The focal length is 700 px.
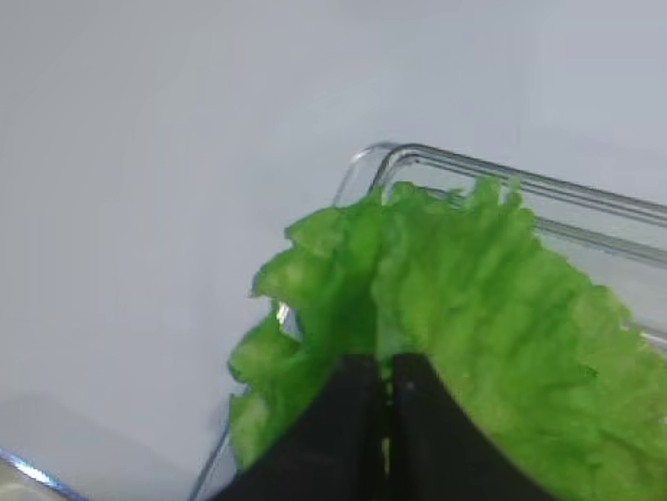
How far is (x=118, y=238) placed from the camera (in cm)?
30.3

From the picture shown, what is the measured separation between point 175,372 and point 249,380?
123mm

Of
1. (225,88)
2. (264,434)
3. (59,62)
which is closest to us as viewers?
(264,434)

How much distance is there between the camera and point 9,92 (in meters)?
0.36

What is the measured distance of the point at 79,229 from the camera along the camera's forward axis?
311 millimetres

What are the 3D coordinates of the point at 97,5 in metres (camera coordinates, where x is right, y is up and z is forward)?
(-0.117, 0.122, 0.366)

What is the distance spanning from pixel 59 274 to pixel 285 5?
15.5cm

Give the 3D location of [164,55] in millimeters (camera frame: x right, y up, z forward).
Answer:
(-78, 91, 338)

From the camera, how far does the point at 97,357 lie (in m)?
0.28

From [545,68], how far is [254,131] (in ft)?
0.40

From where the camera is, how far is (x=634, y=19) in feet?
0.89

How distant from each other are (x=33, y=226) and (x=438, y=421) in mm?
271

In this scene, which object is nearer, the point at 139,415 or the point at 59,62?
the point at 139,415

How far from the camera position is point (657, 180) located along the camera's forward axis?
0.793 ft

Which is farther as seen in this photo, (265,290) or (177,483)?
(177,483)

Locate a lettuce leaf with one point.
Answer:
[497,314]

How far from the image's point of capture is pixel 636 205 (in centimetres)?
20.2

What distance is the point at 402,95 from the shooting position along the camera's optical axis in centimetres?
29.0
